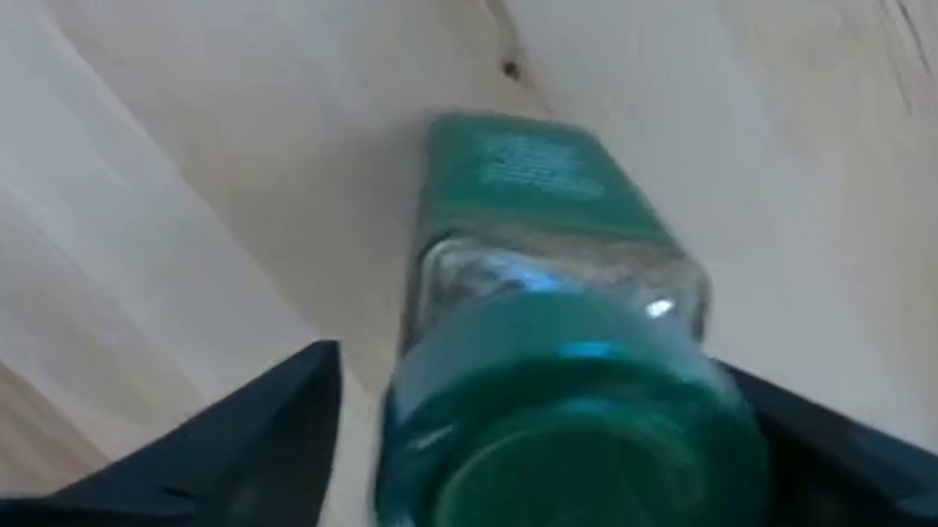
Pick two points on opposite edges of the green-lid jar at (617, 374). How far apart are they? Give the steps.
Real size: about 3.9 cm
Edges: (399, 354), (736, 386)
Apparent size = sqrt((736 - 399)^2 + (386 - 354)^2) = 339 px
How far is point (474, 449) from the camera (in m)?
0.067
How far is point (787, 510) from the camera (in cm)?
7.2
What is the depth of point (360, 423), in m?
0.201
